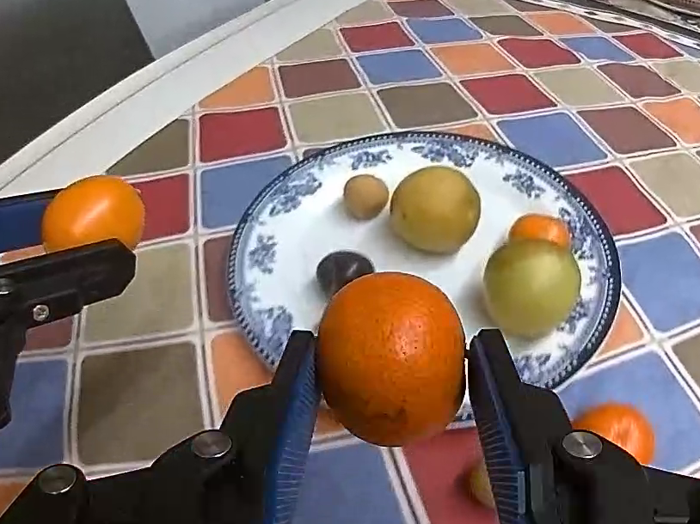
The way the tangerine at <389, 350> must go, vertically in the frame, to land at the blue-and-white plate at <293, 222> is up.
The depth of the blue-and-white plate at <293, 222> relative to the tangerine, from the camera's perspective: farther.
